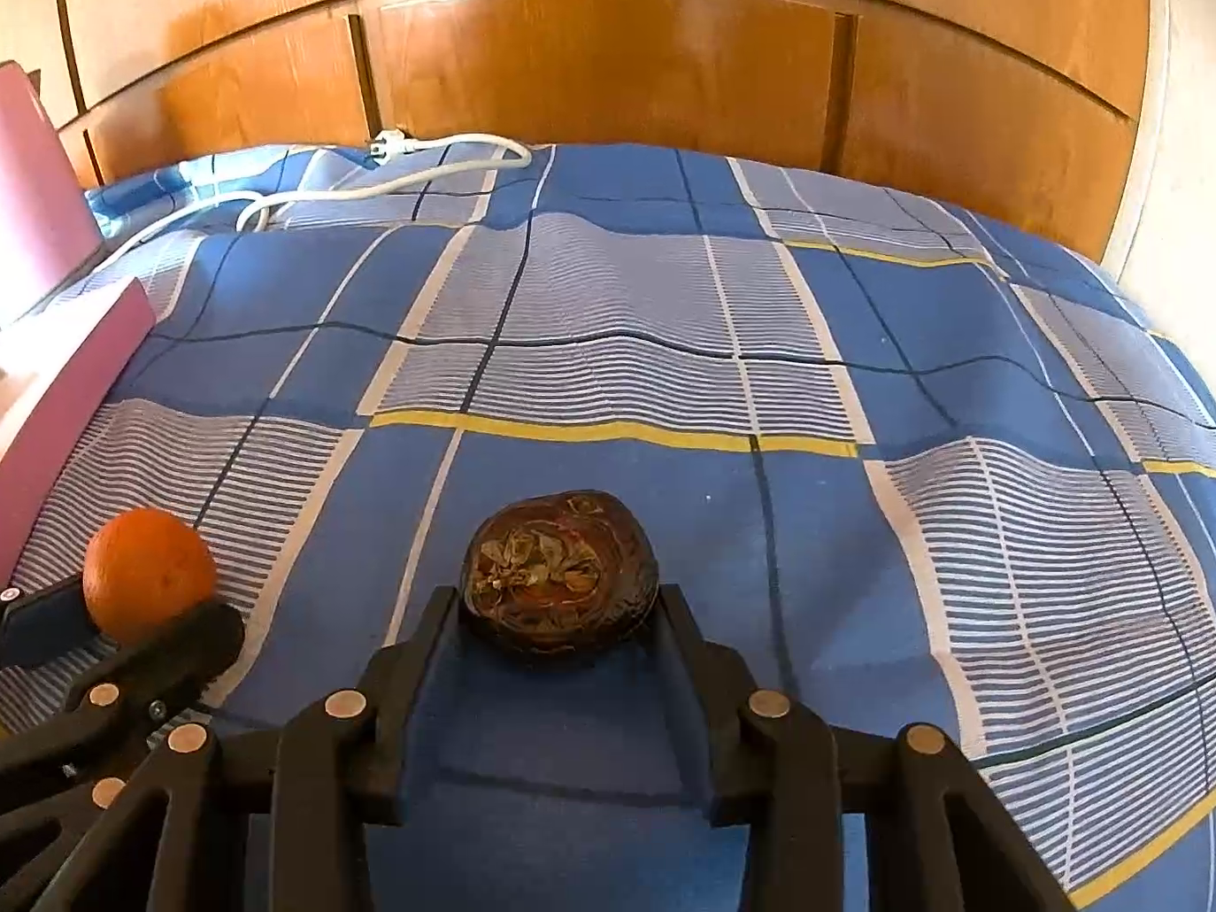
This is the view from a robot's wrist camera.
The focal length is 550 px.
| gripper opening for the dark brown fruit at (558,574) | 4.1 centimeters |
| Euclidean the dark brown fruit at (558,574)–the orange at (150,566) | 9.9 centimeters |
| the orange at (150,566) depth (from camera) | 10.4 centimeters |
